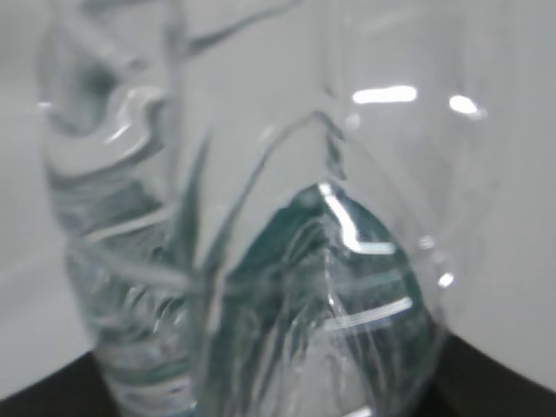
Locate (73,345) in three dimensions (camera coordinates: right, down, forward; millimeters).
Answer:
(-112, 83, 232)

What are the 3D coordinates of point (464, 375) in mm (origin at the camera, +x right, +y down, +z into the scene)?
(29, 29, 67)

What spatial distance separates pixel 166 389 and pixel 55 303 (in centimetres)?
16.0

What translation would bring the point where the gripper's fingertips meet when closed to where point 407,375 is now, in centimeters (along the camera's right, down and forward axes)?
(2.3, 0.6, -4.8)

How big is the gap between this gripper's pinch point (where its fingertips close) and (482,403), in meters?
0.069

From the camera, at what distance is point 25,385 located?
20.0 centimetres

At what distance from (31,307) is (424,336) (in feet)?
0.620

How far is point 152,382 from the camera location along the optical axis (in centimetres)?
7.6

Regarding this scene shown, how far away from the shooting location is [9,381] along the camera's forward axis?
0.192m

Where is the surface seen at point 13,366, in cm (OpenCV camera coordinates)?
(-12.0, 7.8, 19.4)

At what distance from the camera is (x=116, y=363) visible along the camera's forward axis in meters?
0.074

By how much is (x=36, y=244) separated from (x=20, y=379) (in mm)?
62

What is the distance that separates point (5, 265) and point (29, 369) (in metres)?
0.055

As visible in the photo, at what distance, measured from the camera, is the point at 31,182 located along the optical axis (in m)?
0.199

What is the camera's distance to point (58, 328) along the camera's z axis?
220 millimetres

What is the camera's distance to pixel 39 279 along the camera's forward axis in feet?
0.671

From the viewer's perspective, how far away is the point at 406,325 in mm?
85

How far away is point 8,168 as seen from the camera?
0.606 ft

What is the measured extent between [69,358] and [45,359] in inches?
0.70

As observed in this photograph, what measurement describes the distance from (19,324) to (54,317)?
0.021 meters
